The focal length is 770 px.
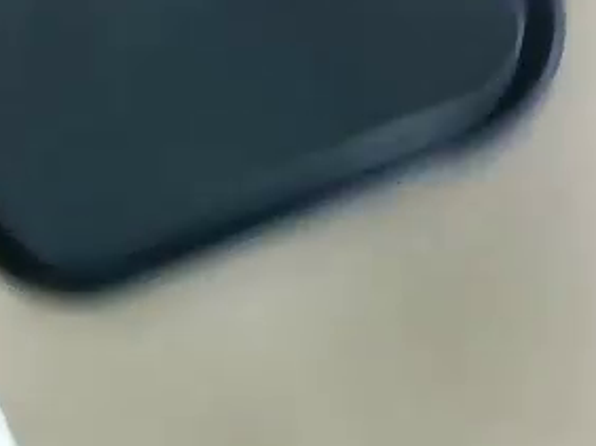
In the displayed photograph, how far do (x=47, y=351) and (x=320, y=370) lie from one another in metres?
0.12

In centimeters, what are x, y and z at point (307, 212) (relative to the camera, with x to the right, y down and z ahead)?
(0.4, -0.4, 29.3)

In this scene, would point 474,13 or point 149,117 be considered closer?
point 474,13

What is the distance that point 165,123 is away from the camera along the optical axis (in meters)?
0.30

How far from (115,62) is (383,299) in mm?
146

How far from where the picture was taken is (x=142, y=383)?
1.044 feet

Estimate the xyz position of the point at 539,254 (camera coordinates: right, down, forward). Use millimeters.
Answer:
(96, 10, 289)

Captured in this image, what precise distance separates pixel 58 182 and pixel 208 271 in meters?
0.08

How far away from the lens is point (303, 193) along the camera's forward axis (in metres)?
0.30

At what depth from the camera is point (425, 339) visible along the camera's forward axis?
0.981 feet

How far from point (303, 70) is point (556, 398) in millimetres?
166

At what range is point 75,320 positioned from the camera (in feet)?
1.05

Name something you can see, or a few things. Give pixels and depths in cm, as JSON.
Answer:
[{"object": "tray", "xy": [187, 20], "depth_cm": 29.9}]

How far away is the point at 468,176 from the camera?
0.29 metres

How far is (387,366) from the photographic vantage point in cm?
30.2

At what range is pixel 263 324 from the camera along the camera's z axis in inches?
12.12

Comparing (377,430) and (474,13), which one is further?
(377,430)
